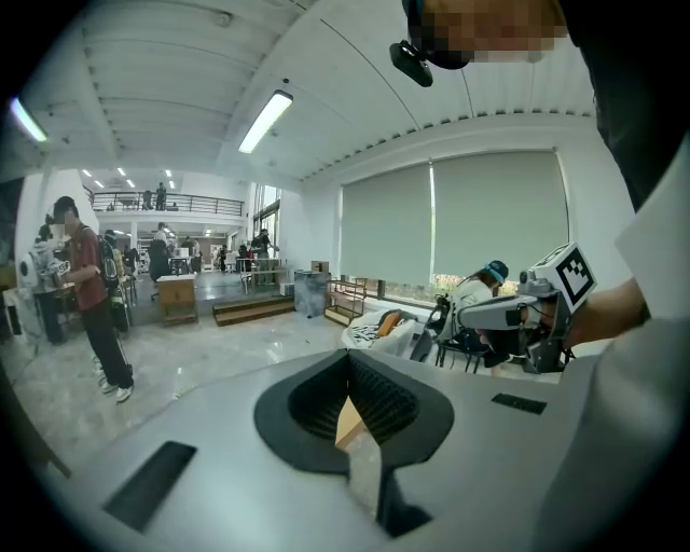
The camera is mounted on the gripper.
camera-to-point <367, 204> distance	2.79 meters
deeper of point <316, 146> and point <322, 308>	point <322, 308>
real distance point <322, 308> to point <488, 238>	2.86 meters
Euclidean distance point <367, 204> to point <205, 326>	3.47 meters
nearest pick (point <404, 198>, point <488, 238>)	point <488, 238>
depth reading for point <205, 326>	2.09 meters
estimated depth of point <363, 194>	2.81 meters
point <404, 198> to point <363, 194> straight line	0.81 meters
